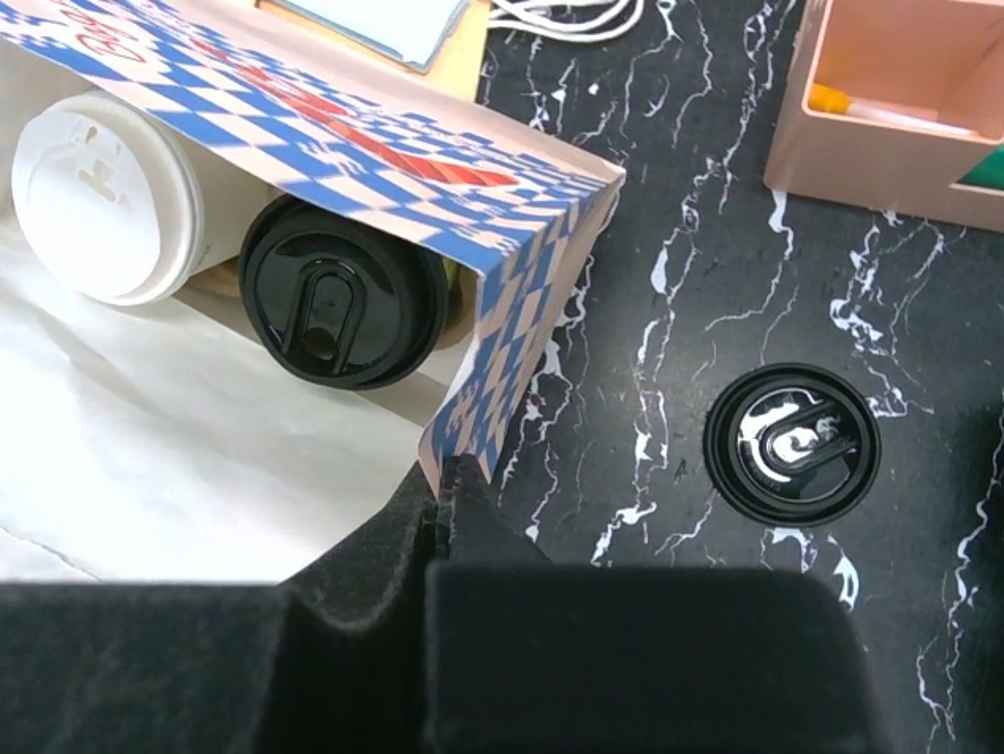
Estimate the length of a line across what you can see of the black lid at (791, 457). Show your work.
True size ≈ 8.6 cm
Opposite edges: (791, 365), (791, 525)
Size in the image = 525 - 365 = 160 px
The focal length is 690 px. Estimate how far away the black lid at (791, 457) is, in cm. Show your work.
Distance = focal length · true size / size in the image = 690 · 8.6 / 160 = 37.1 cm
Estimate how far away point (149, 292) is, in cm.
29.9
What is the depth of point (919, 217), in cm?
37.3
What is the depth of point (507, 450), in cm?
40.5
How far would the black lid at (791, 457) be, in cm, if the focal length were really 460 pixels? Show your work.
Distance = focal length · true size / size in the image = 460 · 8.6 / 160 = 24.7 cm
